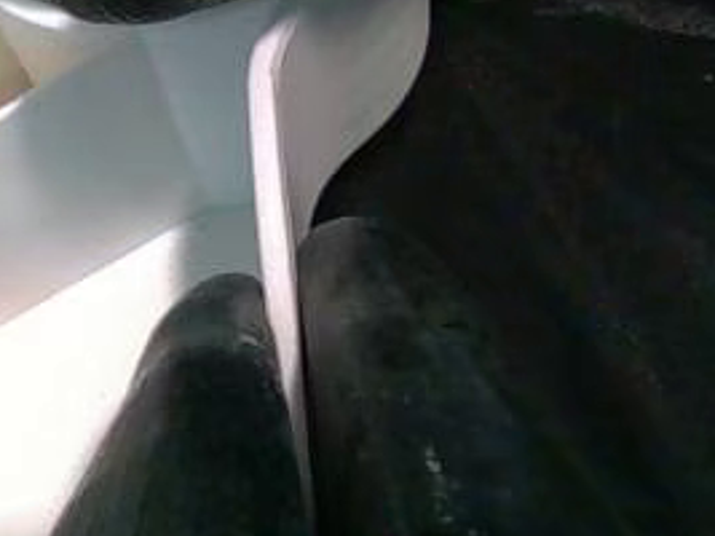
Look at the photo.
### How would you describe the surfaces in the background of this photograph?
The background consists of smooth, pale surfaces on the left and a large, very dark area on the right.

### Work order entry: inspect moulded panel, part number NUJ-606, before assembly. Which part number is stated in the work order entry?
The stated part number is NUJ-606.

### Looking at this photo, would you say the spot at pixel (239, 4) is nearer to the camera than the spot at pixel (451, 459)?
No

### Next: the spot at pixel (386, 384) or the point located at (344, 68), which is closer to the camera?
The spot at pixel (386, 384) is closer.

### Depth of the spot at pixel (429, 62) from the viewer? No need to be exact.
It's roughly 5 inches from the lens.

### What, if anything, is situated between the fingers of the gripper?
A thin, pale piece with a curved edge is situated between the two fingers.

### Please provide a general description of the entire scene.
This is a close view of two dark, rounded gripper fingers with a thin, pale, curved piece between them. Smooth white and bluish-grey surfaces appear on the left, with a bright patch of light. The right side is mostly very dark, and little detail can be discerned there.

